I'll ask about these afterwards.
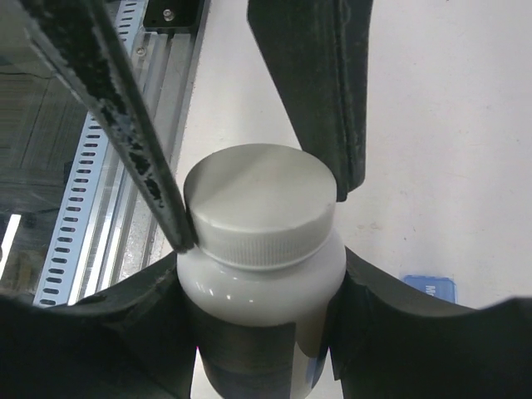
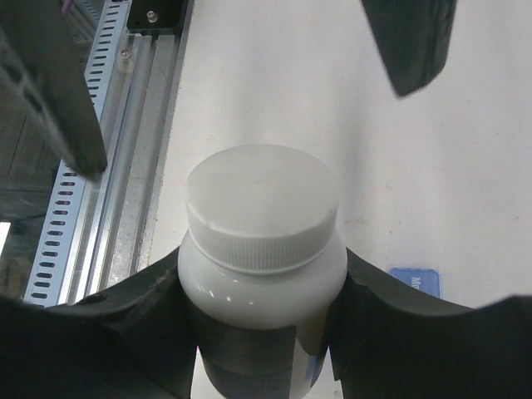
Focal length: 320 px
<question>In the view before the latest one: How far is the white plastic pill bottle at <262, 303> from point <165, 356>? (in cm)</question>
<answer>3.0 cm.</answer>
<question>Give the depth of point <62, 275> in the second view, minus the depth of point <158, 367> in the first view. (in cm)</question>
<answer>24.6 cm.</answer>
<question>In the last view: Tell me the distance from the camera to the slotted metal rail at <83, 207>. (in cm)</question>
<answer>34.3 cm.</answer>
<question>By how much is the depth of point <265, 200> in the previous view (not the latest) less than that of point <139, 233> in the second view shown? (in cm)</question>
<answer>25.2 cm.</answer>
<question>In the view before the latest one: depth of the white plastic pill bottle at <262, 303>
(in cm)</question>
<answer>8.0 cm.</answer>
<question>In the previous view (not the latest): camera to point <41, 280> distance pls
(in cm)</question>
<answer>33.1 cm.</answer>
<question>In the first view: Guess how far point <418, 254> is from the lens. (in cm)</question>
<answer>28.4 cm.</answer>
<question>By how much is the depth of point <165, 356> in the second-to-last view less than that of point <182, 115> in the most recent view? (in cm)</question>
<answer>27.1 cm.</answer>
